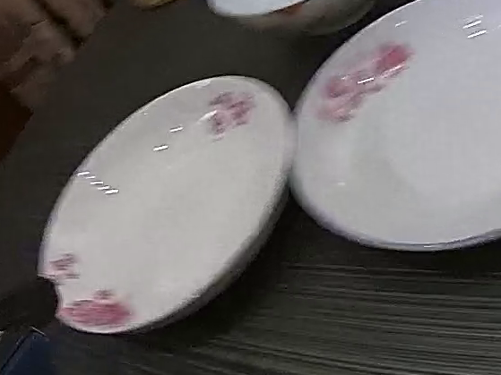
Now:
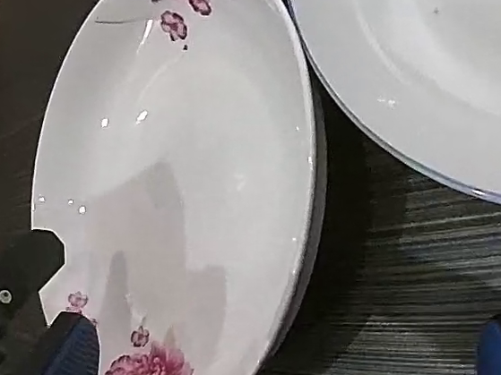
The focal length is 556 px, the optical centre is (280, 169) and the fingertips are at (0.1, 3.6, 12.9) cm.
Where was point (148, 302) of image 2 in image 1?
[121, 272]
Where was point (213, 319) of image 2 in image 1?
[163, 291]
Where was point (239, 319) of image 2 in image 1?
[183, 292]
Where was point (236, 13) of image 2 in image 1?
[259, 129]
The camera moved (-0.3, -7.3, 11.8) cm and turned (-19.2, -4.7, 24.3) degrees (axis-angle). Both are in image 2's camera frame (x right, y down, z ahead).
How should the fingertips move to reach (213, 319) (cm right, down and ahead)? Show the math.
In image 1: (163, 291)
Lens distortion: small
Without the rotation = (163, 291) rotated by (19.2, 4.7, -24.3) degrees = (231, 134)
Parallax in y = 134 - 319 = -185 px
Pixels from centre = 134 - 169 = -35 px
Depth = (focal length * move down - pixels from centre * move ahead) / parallax = (556 * (-7.3) - (-35) * 11.8) / (-185) = (-4058.8 - (-413)) / (-185) = -3645.8 / (-185) = 19.7 cm
Right of the camera ~ -2.4 cm
Down from the camera ~ 5.5 cm
Offset = (right, down, depth) - fingertips = (-2.4, 5.5, 19.7) - (0.1, 3.6, 12.9) = (-2.5, 1.9, 6.8) cm
Between the fingers? no
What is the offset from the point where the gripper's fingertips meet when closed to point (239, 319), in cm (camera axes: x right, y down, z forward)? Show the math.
In image 1: (183, 292)
Lens distortion: small
Without the rotation = (183, 292) rotated by (19.2, 4.7, -24.3) degrees = (249, 127)
Parallax in y = 127 - 319 = -192 px
Pixels from centre = 127 - 169 = -42 px
Depth = (focal length * move down - pixels from centre * move ahead) / parallax = (556 * (-7.3) - (-42) * 11.8) / (-192) = (-4058.8 - (-495.6)) / (-192) = -3563.2 / (-192) = 18.6 cm
Right of the camera = (x - centre x) * depth / focal length = (239 - 280) * 18.6 / 556 = -1.4 cm
Down from the camera = (y - centre y) * depth / focal length = (319 - 169) * 18.6 / 556 = 5.0 cm
Offset = (right, down, depth) - fingertips = (-1.4, 5.0, 18.6) - (0.1, 3.6, 12.9) = (-1.5, 1.4, 5.7) cm
Between the fingers? no
